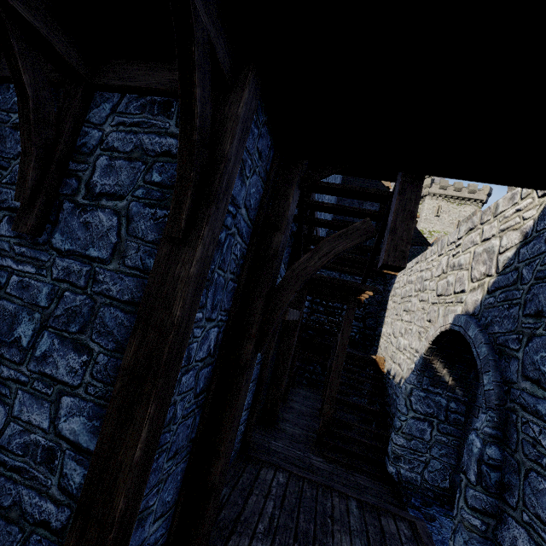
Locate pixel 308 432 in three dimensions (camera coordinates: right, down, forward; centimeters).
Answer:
(100, 450, 769)

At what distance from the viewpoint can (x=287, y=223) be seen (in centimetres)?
334

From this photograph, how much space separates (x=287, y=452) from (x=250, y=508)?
227 centimetres

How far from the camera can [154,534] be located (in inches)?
97.3

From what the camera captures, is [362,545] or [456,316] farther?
[456,316]

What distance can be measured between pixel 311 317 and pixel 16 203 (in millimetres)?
12057

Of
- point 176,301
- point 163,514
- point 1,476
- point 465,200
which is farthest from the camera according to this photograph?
point 465,200

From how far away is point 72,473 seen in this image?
6.69 feet

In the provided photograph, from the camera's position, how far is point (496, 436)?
10.9 feet

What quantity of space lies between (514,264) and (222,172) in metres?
4.27

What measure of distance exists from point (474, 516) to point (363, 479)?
3.41 m

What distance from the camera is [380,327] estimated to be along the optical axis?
12273 mm

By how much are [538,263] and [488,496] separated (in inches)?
112

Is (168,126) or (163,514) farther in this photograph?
(163,514)

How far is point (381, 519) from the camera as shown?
189 inches

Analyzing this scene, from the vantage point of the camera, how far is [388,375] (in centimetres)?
913

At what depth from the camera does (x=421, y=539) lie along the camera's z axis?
14.9ft

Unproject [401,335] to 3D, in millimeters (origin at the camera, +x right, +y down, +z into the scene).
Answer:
(4108, 2006, 8734)

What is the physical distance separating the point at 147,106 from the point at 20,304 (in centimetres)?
209

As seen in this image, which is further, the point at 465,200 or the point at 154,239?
the point at 465,200

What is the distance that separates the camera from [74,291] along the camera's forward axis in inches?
90.7

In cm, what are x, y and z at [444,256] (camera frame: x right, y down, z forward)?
(417, -41, 666)

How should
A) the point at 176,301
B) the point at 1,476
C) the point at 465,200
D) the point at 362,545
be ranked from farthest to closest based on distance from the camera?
the point at 465,200 → the point at 362,545 → the point at 1,476 → the point at 176,301
